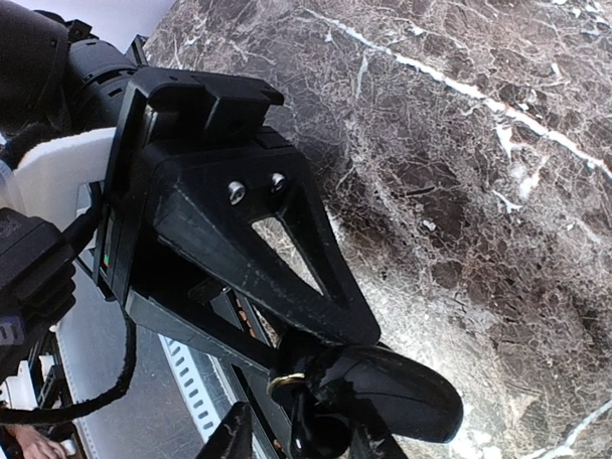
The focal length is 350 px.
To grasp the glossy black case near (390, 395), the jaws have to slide right.
